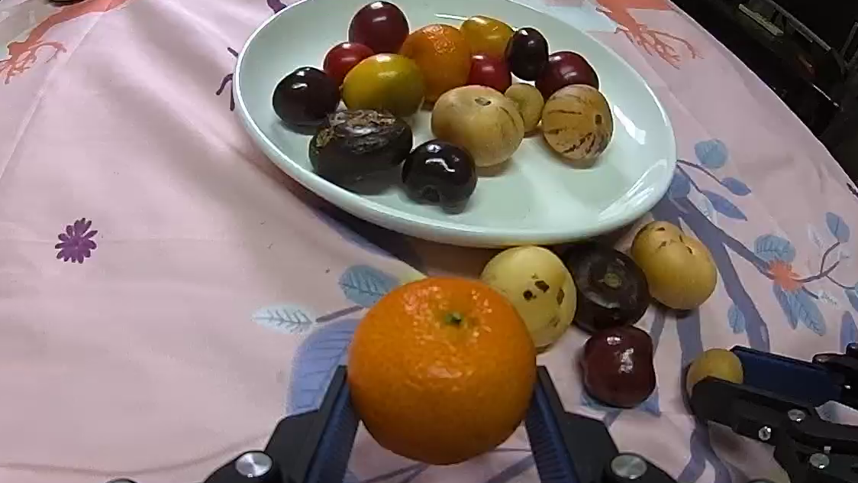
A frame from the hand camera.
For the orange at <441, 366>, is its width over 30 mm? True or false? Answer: true
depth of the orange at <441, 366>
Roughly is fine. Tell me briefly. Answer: Close to 103 mm.
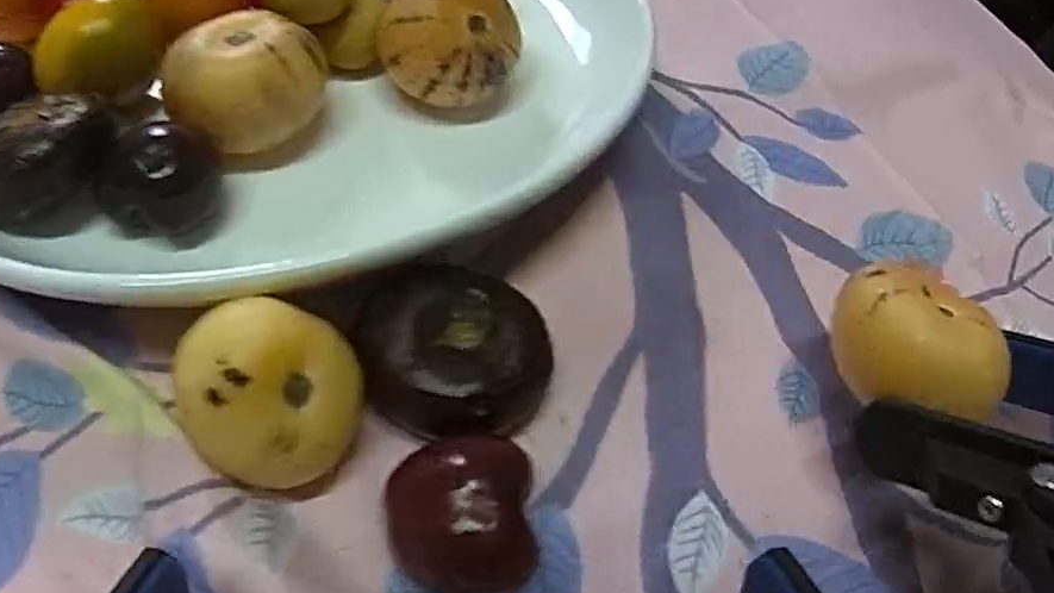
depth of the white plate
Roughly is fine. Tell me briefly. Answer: Close to 196 mm.
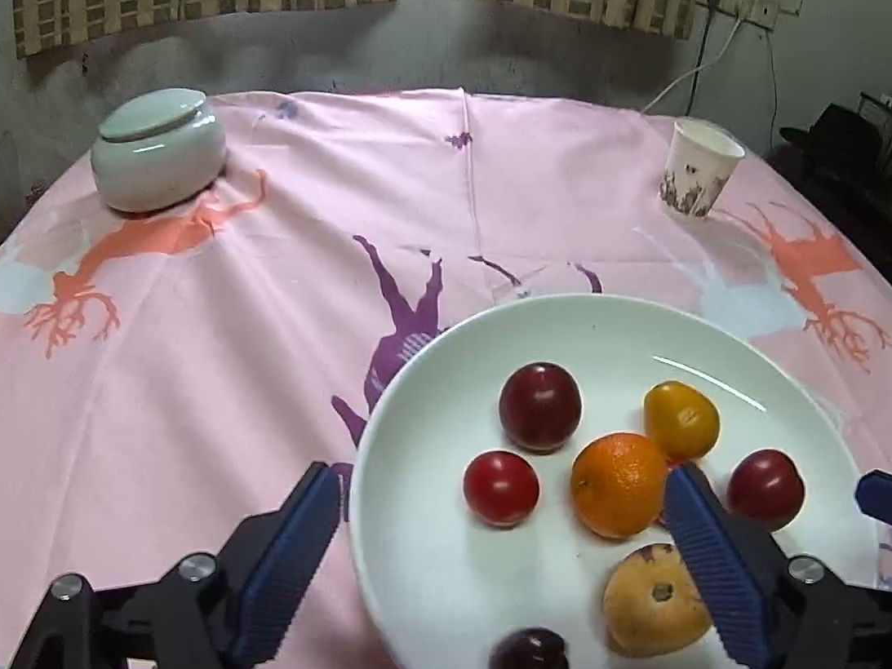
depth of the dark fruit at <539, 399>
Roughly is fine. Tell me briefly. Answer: Close to 226 mm.
